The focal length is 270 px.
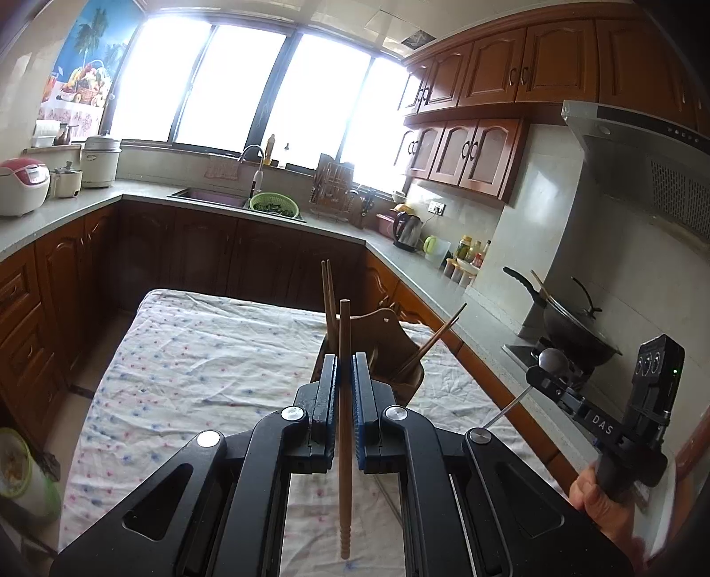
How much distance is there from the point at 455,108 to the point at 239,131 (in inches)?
59.23

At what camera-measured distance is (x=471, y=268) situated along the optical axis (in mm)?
1192

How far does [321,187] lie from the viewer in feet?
5.612

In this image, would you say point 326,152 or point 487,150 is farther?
point 326,152

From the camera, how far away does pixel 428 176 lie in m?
1.492

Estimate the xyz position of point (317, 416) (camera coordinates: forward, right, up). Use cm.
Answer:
(8.1, -0.8, -4.0)

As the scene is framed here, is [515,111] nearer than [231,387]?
No

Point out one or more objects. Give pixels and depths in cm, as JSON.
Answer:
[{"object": "floral cloth", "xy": [200, 355], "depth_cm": 42.5}, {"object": "wok", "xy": [572, 331], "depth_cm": 55.1}, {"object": "holder", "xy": [401, 341], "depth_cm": 39.9}, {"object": "wooden chopstick", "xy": [345, 425], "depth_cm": 11.4}]

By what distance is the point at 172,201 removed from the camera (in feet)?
3.768

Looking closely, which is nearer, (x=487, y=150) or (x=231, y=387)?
(x=231, y=387)

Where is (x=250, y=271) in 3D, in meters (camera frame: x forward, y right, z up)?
(1.454, -0.501, 0.108)

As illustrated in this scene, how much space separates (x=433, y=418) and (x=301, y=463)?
18.64 inches

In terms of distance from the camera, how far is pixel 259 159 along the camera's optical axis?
1679 mm

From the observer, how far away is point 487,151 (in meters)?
1.068

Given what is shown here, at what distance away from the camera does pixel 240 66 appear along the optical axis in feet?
4.761

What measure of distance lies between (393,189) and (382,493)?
224.9cm

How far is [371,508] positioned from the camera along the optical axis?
268 millimetres

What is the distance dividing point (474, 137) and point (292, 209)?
1.139 m
